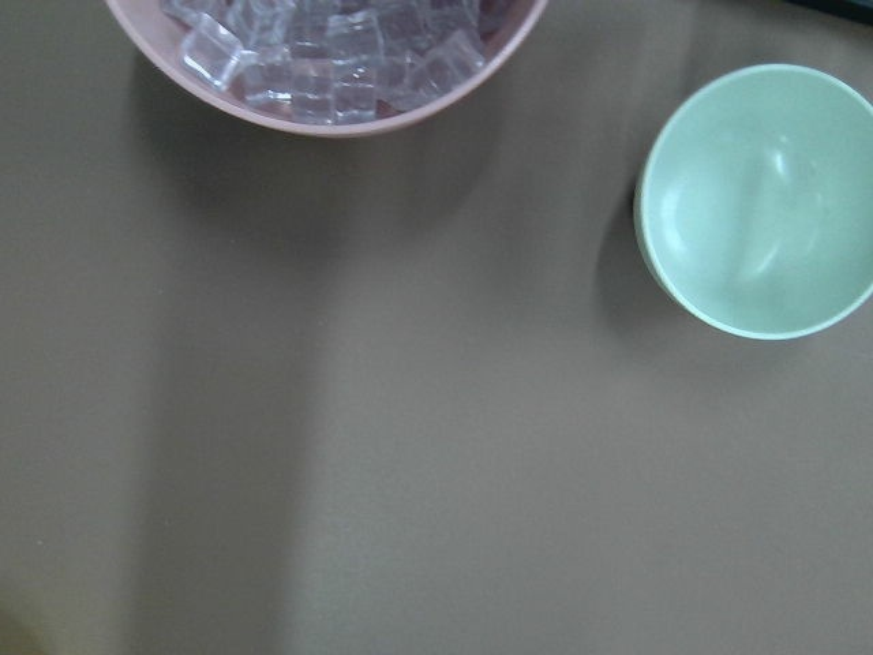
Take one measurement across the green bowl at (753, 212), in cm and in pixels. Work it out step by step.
Actual size ~ 13.2 cm
Edges: (754, 67), (754, 337)
Apparent size = 337 - 67 = 270 px
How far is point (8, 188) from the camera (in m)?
0.34
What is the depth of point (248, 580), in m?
0.36
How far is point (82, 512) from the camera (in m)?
0.35
